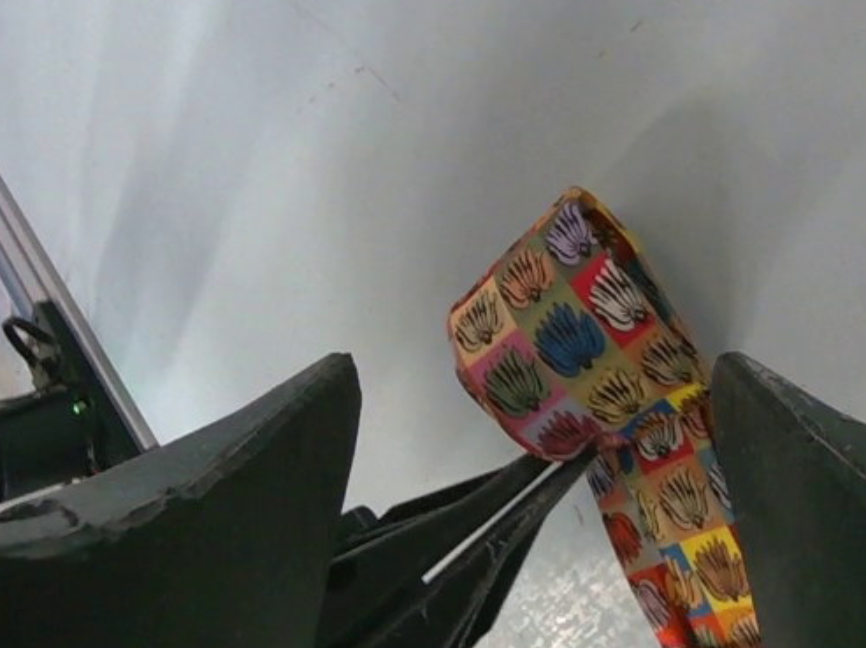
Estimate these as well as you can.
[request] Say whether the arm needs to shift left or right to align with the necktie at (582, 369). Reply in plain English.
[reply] To center on the necktie at (582, 369), the arm must translate right.
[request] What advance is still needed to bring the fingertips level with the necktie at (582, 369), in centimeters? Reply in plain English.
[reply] Only counting the approach direction, the necktie at (582, 369) is forward of the fingertip plane by 2.9 cm.
